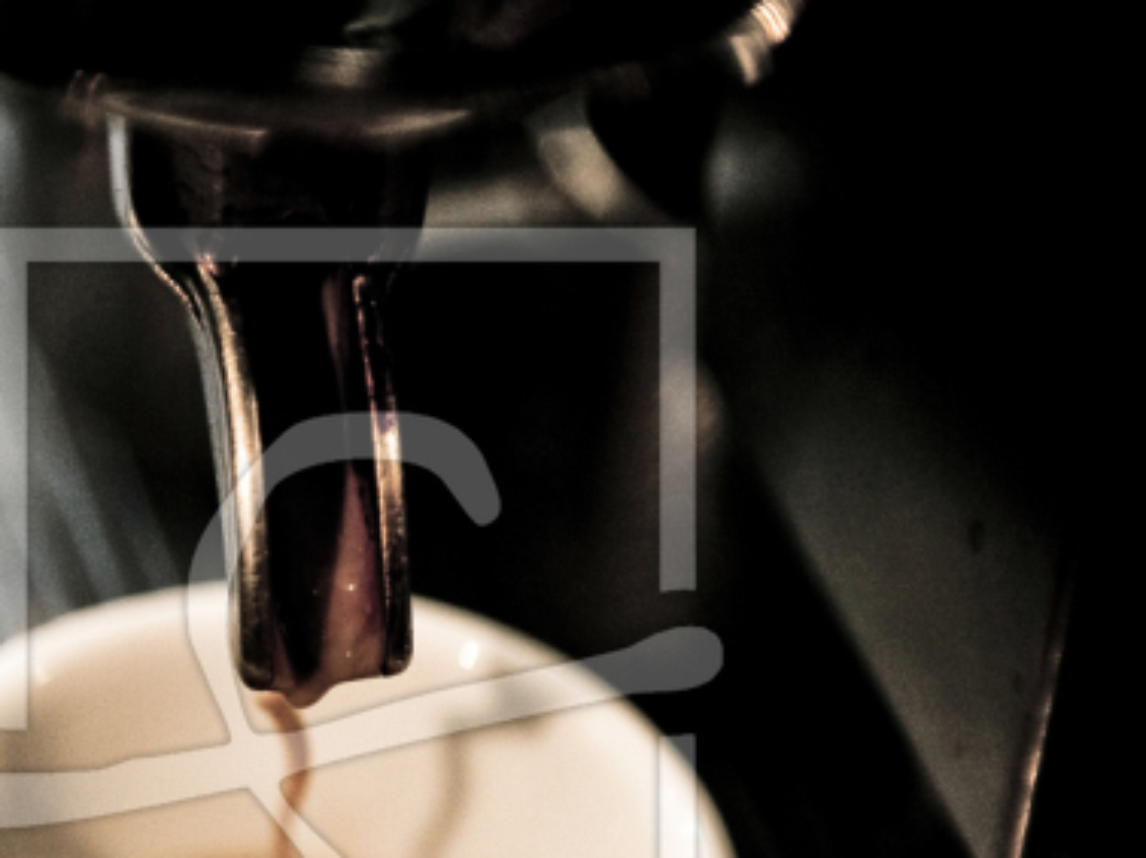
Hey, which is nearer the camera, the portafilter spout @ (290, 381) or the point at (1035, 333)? the portafilter spout @ (290, 381)
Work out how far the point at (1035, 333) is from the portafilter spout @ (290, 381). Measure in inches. approximately 2.7 inches
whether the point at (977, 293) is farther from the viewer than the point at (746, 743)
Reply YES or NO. NO
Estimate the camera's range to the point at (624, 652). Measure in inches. approximately 10.9 inches
